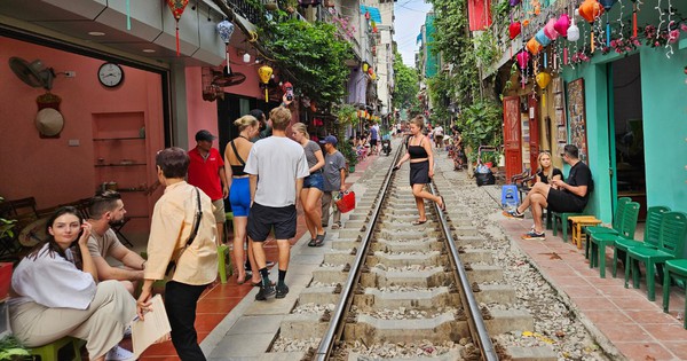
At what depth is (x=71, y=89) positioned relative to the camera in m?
9.71

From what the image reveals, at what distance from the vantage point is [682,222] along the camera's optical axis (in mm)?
5504

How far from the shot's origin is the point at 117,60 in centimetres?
773

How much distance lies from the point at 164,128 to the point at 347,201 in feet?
10.8

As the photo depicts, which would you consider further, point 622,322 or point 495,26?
point 495,26

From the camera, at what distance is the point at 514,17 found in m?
13.4

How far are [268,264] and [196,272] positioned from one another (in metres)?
3.86

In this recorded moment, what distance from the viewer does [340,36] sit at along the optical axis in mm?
21578

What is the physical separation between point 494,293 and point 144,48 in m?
5.46

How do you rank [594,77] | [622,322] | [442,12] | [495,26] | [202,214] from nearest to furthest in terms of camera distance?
[202,214], [622,322], [594,77], [495,26], [442,12]

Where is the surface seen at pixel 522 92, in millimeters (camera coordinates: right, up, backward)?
(4814, 2369, -15305)

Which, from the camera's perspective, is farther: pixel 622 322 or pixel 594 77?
pixel 594 77

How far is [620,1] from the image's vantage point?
6926 mm

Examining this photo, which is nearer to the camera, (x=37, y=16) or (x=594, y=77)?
(x=37, y=16)

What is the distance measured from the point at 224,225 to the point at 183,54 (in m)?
2.60

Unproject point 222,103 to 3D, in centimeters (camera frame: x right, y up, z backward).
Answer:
(-264, 167, -1244)

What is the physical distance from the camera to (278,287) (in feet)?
19.9

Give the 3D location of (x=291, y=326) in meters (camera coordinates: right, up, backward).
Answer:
(-0.46, -1.28, -5.02)

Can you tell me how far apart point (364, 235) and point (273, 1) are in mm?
7578

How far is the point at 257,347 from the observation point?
475 cm

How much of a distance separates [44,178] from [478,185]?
1117 cm

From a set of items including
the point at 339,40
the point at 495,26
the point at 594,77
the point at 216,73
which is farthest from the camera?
the point at 339,40

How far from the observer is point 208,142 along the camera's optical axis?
7.23m
